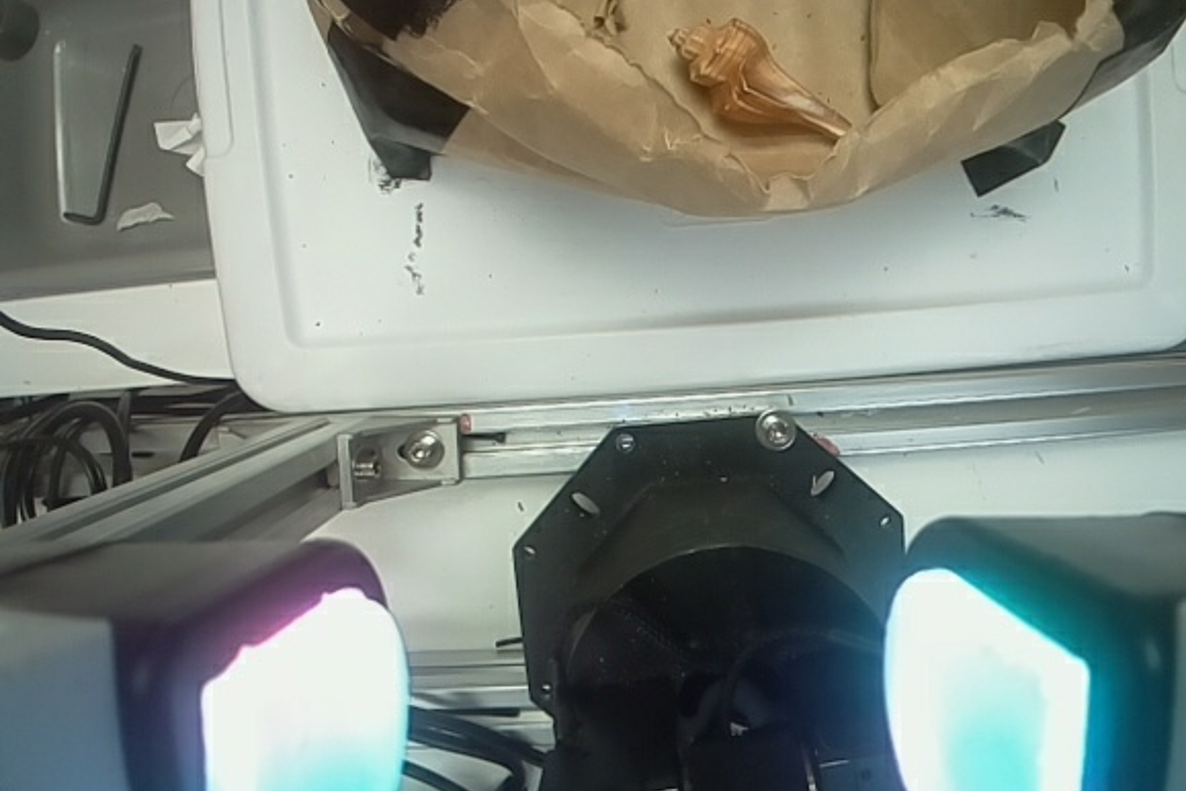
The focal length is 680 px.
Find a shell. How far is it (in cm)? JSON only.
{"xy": [754, 76], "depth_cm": 24.9}
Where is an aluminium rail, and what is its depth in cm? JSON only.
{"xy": [543, 458], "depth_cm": 28.9}
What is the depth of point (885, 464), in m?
0.283
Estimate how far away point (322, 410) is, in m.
0.291
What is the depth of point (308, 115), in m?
0.275
